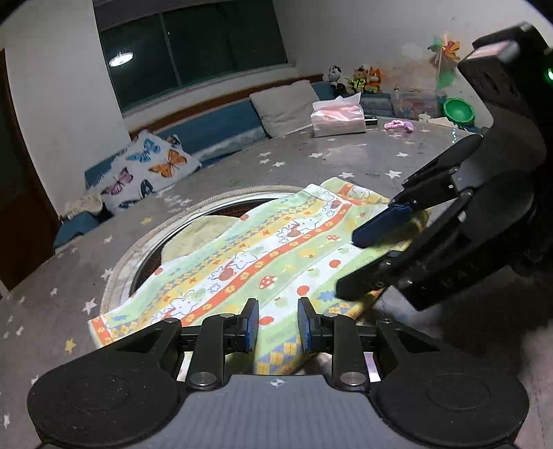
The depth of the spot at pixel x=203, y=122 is 1.69 metres.
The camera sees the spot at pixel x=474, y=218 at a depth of 0.09 metres.
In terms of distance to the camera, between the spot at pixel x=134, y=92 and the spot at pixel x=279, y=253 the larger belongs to the spot at pixel x=134, y=92.
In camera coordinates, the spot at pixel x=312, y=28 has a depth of 2.01 metres.
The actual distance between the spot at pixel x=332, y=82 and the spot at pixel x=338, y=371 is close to 2.69 metres.
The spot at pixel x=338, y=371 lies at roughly 0.06 metres from the camera.
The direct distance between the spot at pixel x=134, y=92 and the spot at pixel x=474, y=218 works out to 2.73 metres.
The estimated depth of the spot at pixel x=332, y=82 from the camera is 2.15 metres.
